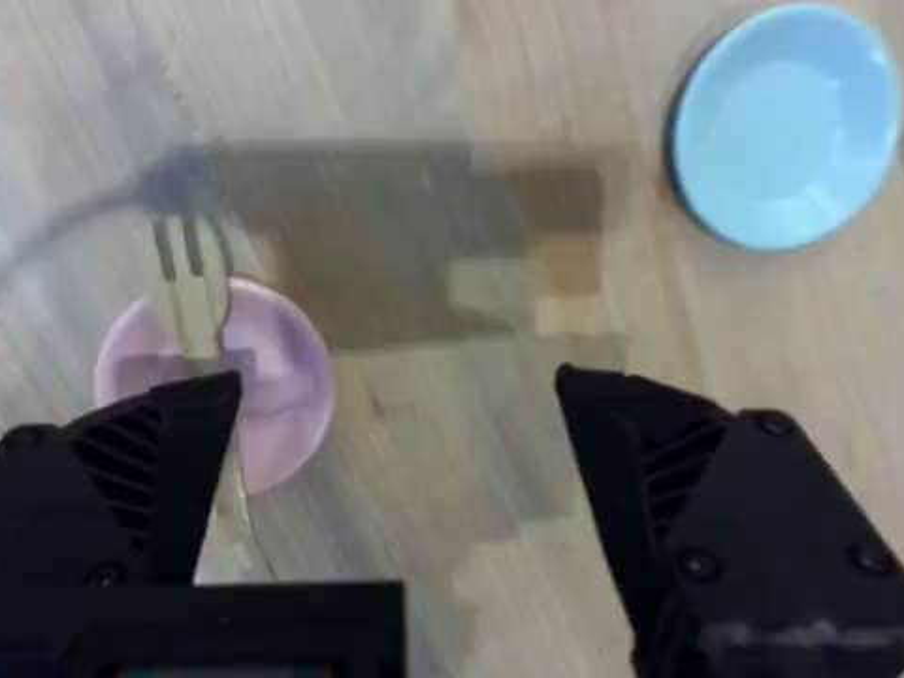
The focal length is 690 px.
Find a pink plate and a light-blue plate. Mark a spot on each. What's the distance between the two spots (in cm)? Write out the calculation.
Pink plate: at (274, 345), depth: about 23.9 cm
Light-blue plate: at (788, 115), depth: about 23.6 cm
Gap in the image plane: about 19.4 cm
Depth gap = 23.9 - 23.6 = 0.3 cm
Distance = sqrt(gap in the image plane^2 + depth gap^2) = sqrt(19.4^2 + 0.3^2) = 19.4 cm
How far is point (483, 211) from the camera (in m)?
0.239
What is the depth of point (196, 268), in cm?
23.4
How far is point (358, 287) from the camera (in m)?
0.242
